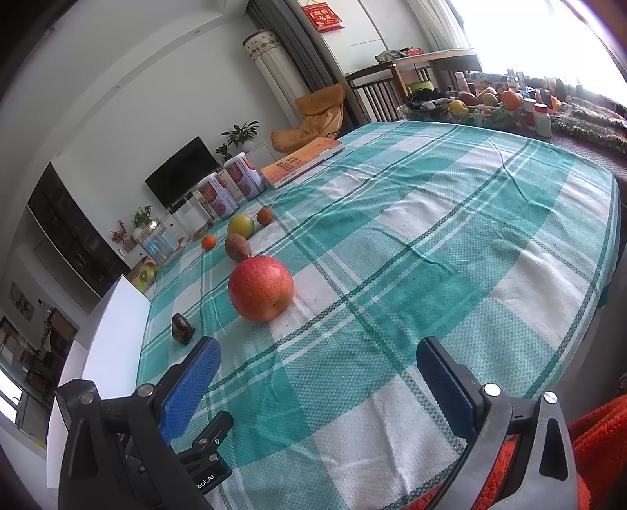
Q: Determine the distance from the yellow-green fruit at column 242, row 225 to the apple at column 260, row 284.
A. 928mm
B. 461mm
C. 229mm
D. 1868mm
A: C
Q: I need the width of the apple at column 260, row 284.
A. 114mm
B. 198mm
C. 66mm
A: C
Q: What is the distance between the camera and the book?
A. 403mm
B. 566mm
A: B
Q: Given the yellow-green fruit at column 242, row 225 and the apple at column 260, row 284, return the one closer to the camera.
A. the apple
B. the yellow-green fruit
A: A
